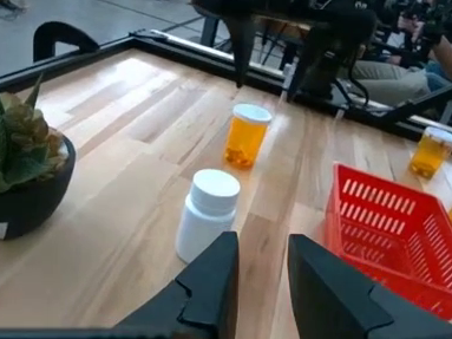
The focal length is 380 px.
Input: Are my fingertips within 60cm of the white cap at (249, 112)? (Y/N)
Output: Y
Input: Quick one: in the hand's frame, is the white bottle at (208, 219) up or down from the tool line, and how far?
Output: 5.9cm down
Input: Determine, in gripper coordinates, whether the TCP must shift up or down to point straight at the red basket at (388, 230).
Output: down
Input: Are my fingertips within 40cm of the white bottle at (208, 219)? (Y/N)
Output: Y
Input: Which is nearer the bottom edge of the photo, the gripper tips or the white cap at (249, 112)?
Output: the gripper tips
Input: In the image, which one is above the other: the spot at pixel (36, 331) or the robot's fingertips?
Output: the robot's fingertips
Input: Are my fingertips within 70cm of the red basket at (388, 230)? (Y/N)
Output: Y
